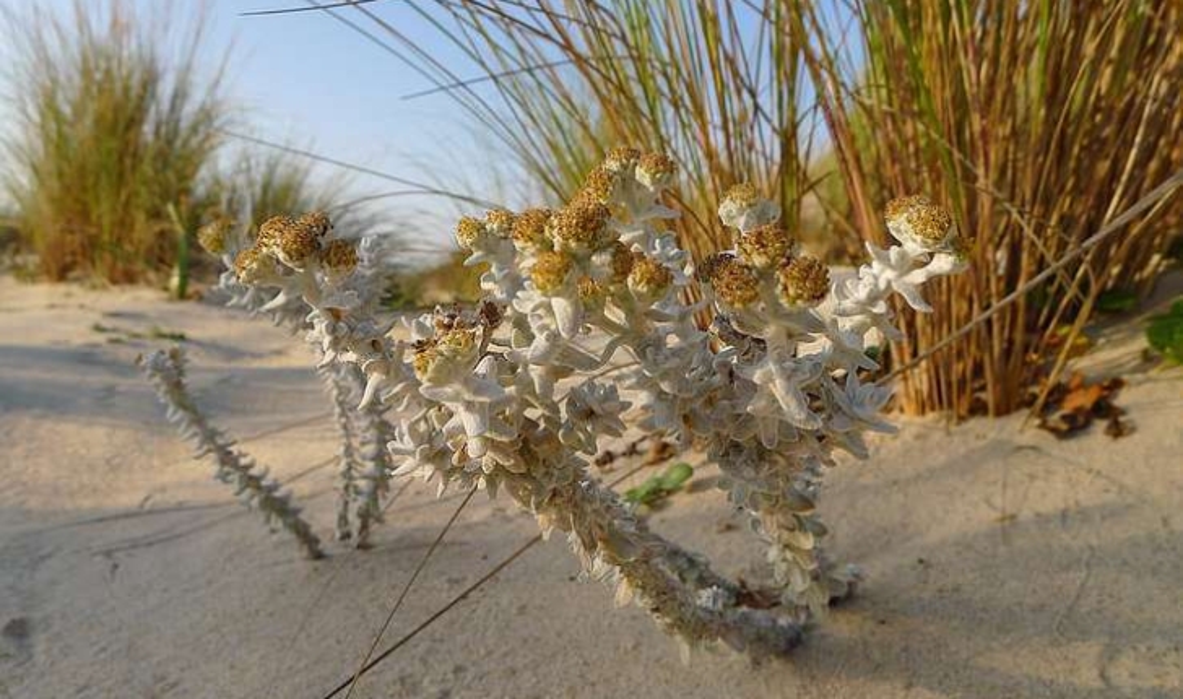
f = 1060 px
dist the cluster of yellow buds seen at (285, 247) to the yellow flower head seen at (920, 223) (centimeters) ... 10
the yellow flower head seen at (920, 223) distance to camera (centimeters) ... 16
